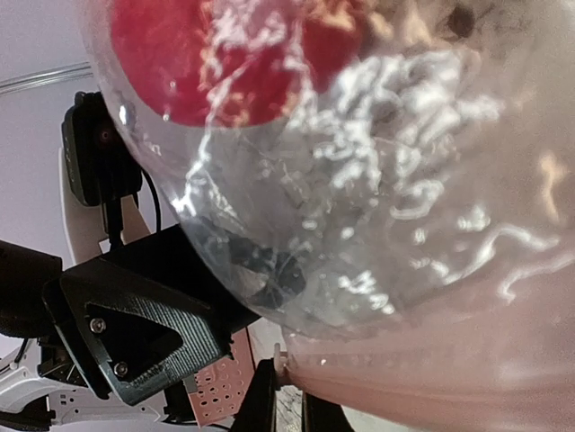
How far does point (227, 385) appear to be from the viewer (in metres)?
0.315

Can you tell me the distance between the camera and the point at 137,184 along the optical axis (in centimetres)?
14.9

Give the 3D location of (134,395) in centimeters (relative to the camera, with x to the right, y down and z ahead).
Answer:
(-6.2, 7.7, 10.6)

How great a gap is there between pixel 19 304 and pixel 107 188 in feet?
0.336

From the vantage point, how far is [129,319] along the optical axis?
111mm

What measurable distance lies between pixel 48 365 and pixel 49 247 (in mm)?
537

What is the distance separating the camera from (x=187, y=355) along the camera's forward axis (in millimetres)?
89

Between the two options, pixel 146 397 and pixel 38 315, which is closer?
pixel 146 397

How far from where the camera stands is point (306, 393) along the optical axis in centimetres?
7.0

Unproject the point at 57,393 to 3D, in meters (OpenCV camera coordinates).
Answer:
(-0.318, 0.256, 0.308)

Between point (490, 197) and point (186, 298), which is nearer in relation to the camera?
point (490, 197)

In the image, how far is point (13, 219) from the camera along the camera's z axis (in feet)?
1.866

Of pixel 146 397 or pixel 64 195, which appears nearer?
pixel 146 397

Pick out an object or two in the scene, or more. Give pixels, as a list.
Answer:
- zip-top bag (404,225)

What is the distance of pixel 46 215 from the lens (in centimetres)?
60.4

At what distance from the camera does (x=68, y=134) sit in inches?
4.70

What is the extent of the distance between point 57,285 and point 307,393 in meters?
0.116

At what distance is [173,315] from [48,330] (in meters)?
0.158
